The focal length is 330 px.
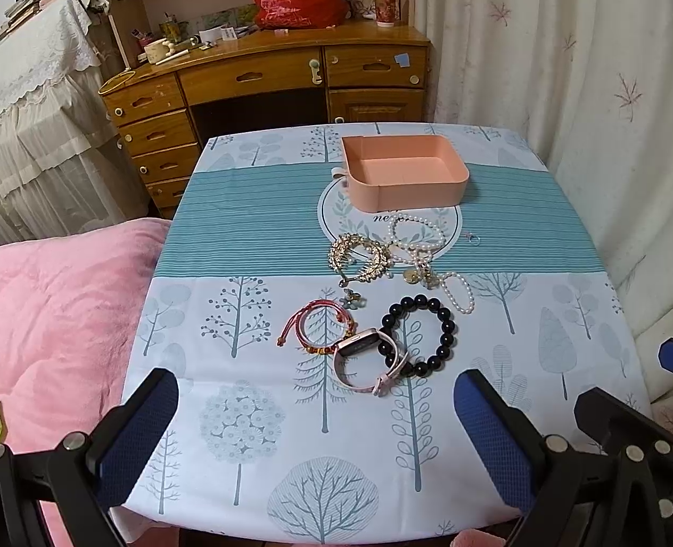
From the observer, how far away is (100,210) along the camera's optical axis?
116.9cm

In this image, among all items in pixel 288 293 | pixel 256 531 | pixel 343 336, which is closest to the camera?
pixel 256 531

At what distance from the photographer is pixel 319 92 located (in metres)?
1.013

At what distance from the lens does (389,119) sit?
1.069 metres

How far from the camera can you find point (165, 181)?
1223mm

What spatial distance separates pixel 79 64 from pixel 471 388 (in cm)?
153.7

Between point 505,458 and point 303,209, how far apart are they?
0.425 metres

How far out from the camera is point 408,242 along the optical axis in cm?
41.8

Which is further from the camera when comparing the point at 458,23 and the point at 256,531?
the point at 458,23

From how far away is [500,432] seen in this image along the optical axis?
77 mm

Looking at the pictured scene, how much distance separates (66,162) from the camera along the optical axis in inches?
37.37

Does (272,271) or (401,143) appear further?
(401,143)

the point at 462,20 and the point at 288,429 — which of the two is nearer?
the point at 288,429

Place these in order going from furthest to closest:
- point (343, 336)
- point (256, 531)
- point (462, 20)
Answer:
point (462, 20)
point (343, 336)
point (256, 531)

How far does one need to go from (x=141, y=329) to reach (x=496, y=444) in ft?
1.329

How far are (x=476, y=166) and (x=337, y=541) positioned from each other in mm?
566

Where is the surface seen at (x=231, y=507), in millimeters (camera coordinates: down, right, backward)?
(222, -95, -240)

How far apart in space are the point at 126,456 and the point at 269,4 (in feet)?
4.150

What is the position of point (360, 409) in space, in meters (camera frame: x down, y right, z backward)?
(0.131, 0.024, -0.299)

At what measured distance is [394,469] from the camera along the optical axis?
10.30 inches

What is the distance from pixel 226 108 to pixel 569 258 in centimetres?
121.6

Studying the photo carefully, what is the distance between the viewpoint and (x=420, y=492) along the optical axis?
0.807 ft

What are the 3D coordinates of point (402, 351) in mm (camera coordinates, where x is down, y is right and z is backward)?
(81, 69, -331)
